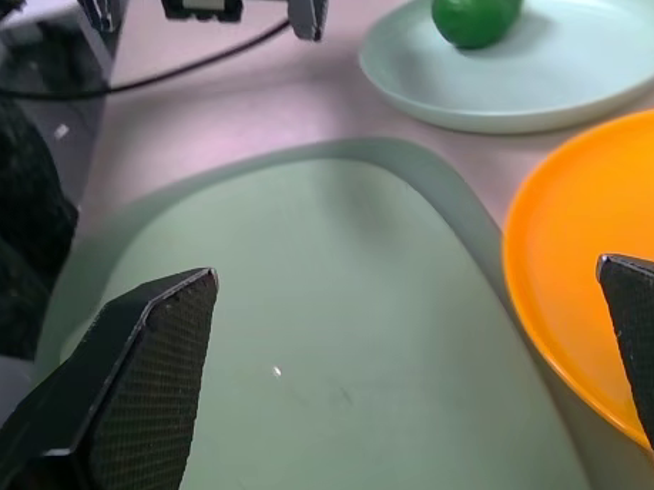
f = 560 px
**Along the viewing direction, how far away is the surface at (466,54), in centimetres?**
~36.5 cm.

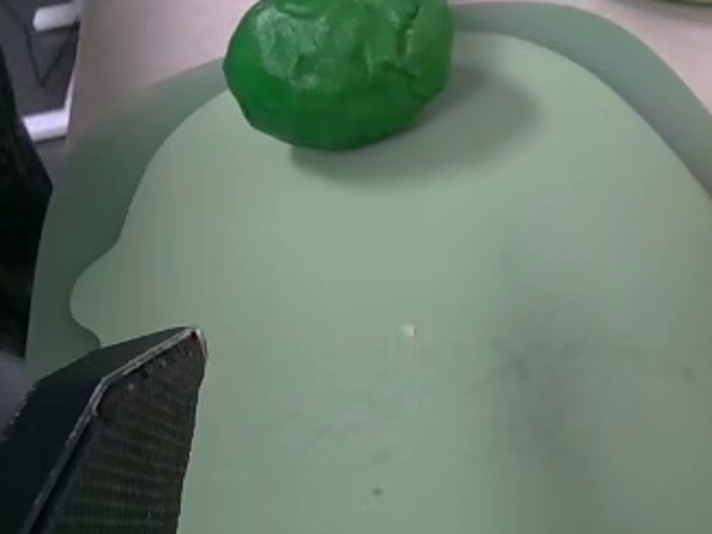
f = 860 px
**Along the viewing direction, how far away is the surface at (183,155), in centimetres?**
~28.1 cm.

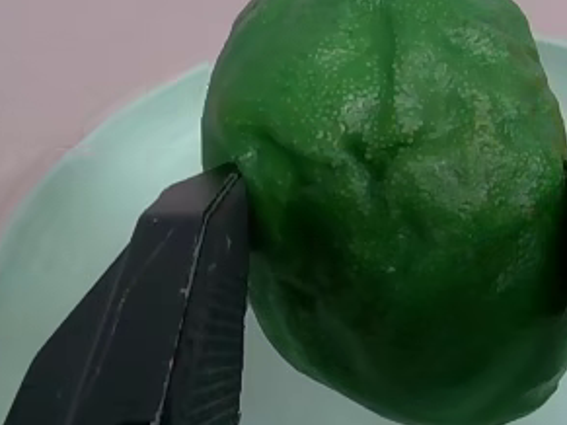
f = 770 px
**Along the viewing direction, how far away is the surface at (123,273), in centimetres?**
~7.5 cm.

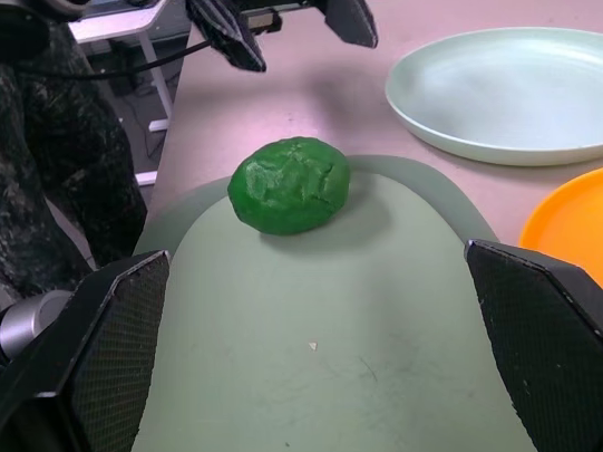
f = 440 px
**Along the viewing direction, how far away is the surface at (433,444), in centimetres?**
~16.5 cm.

